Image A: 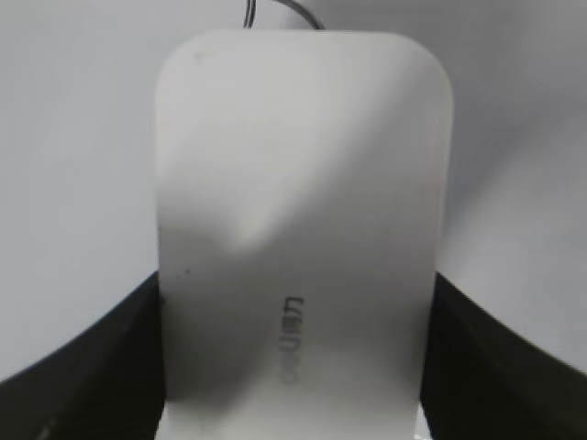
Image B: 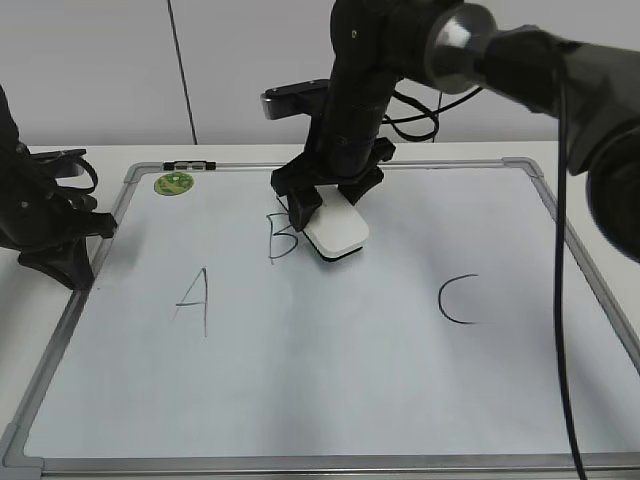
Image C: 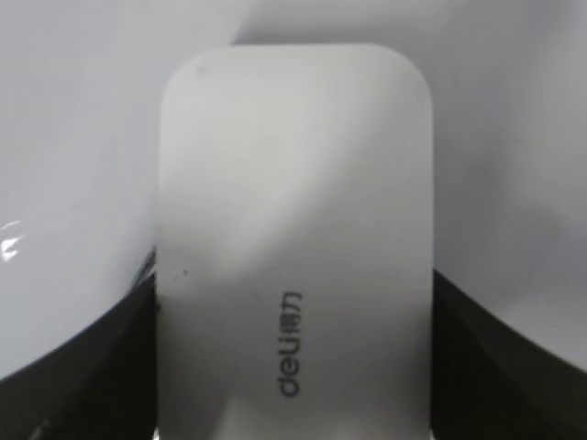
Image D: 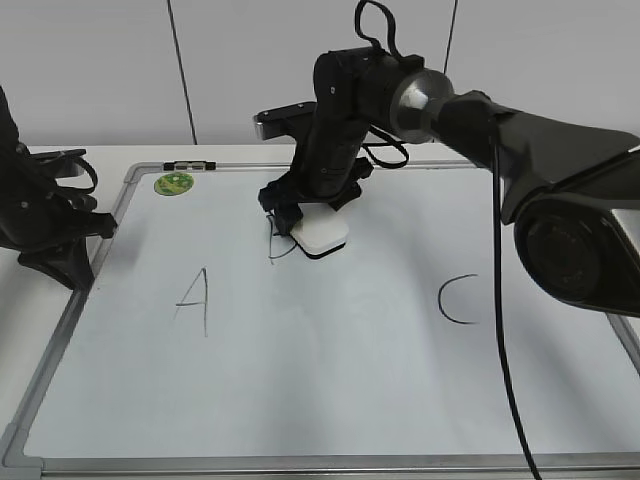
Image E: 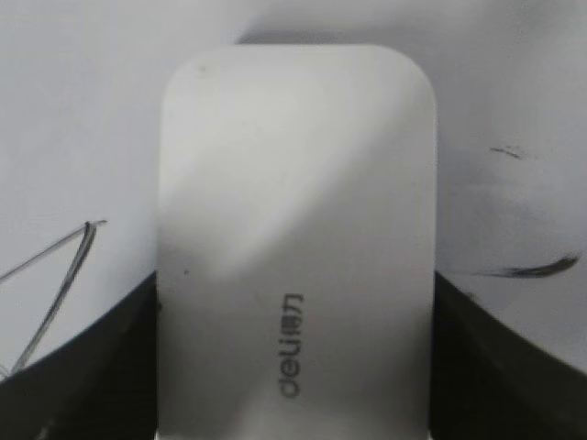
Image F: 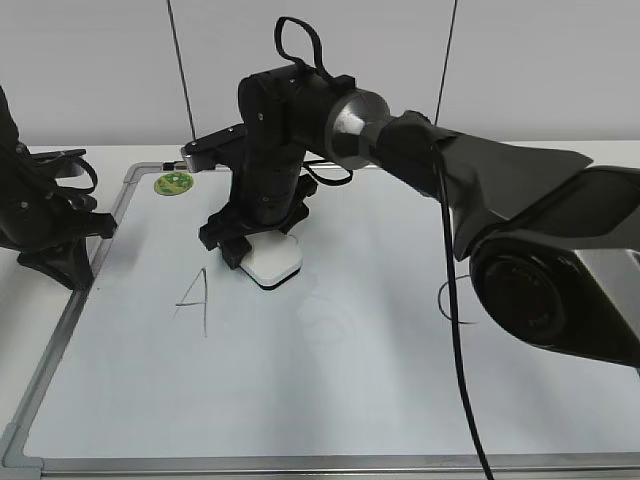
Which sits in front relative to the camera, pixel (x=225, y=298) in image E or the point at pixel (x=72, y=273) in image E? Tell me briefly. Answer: It looks like pixel (x=225, y=298) in image E is nearer.
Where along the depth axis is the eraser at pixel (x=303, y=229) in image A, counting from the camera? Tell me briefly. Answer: Its depth is about 9.3cm.
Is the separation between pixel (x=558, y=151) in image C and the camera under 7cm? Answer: No.
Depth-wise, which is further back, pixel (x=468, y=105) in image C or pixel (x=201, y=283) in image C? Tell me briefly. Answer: That's pixel (x=468, y=105) in image C.
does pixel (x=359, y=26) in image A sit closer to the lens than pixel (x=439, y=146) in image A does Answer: No.
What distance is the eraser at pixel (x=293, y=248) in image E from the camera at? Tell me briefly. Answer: It's 9.7cm away.
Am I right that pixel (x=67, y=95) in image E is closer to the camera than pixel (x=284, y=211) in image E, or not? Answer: No.
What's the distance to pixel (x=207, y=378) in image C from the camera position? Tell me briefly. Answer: 9.9cm from the camera.
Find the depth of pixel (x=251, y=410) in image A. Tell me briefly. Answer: 10.0cm or so.
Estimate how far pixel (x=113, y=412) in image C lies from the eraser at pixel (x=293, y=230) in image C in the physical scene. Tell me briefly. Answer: I get 4.7cm.
